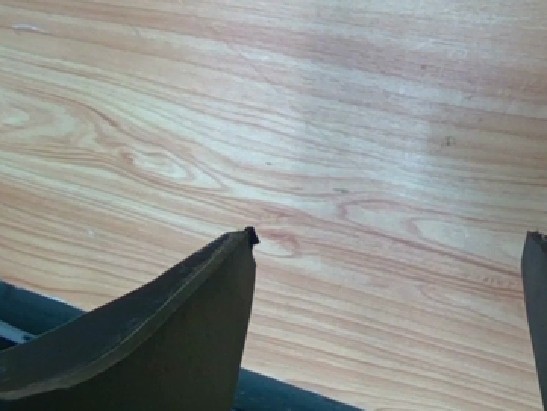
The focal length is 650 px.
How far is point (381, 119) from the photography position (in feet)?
0.655

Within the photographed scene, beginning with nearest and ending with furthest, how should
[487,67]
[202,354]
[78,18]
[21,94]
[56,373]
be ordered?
[56,373] < [202,354] < [487,67] < [78,18] < [21,94]

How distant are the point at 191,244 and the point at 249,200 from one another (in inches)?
1.35

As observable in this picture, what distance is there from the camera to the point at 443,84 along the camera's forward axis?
0.609 ft

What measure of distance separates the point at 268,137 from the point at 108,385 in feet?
0.495

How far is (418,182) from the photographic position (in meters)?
0.199

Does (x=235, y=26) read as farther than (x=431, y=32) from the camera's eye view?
Yes

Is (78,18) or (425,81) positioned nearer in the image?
(425,81)

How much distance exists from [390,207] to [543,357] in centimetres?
9.1

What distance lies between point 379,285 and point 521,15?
0.098m

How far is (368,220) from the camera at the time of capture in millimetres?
212

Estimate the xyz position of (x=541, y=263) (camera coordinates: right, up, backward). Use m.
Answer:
(0.052, -0.011, -0.122)

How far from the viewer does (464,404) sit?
0.213 m

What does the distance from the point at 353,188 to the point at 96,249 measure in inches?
4.92

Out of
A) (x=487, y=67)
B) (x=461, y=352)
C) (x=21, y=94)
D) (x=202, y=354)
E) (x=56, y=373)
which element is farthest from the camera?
(x=21, y=94)

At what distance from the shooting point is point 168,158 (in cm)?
25.1

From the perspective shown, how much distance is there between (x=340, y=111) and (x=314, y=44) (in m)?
0.022

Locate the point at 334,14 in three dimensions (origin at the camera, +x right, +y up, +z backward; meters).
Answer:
(0.019, 0.059, -0.198)

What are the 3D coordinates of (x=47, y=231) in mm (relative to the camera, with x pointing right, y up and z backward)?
(-94, -10, -300)

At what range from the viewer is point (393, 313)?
218 millimetres

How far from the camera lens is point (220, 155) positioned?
23.8 centimetres

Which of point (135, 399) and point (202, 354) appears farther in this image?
point (202, 354)

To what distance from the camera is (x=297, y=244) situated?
231 millimetres
